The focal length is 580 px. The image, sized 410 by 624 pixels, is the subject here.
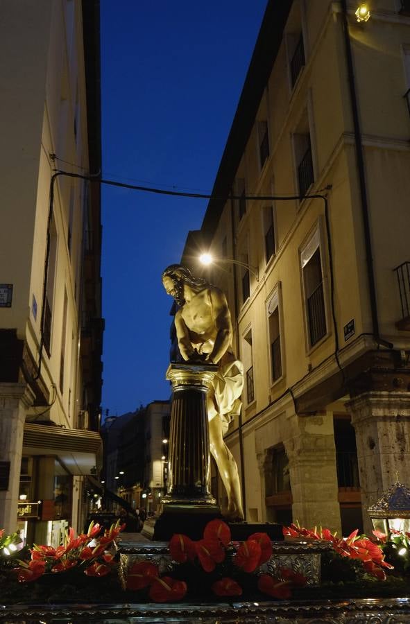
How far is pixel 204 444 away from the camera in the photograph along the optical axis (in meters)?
5.47

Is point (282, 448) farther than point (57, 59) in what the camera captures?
Yes

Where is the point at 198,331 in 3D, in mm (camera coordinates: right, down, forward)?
(-77, 211, 6453)

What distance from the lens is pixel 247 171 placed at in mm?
19781

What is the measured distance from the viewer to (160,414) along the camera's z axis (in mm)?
65500

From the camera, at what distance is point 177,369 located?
5.65 m

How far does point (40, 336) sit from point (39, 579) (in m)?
6.16

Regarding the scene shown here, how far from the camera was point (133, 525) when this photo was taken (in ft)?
62.3

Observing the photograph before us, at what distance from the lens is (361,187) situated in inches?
419

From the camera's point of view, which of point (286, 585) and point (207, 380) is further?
point (207, 380)

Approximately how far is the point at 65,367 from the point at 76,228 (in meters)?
4.48

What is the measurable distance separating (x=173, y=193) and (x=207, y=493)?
6558 mm

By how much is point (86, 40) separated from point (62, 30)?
20.2 ft

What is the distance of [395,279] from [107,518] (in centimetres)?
1688

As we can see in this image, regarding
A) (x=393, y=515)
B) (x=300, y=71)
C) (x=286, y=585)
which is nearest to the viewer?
(x=286, y=585)

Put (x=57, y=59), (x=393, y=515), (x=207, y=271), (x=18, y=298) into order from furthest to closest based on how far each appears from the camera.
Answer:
1. (x=207, y=271)
2. (x=57, y=59)
3. (x=18, y=298)
4. (x=393, y=515)

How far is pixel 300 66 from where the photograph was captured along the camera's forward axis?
14.4 m

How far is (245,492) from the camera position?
1788cm

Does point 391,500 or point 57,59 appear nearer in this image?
point 391,500

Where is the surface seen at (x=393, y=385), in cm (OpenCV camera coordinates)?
(302, 118, 941)

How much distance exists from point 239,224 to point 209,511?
16488mm

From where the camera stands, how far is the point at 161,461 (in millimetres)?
62094

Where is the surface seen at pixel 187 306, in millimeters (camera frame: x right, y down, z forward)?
(-191, -57, 6449)
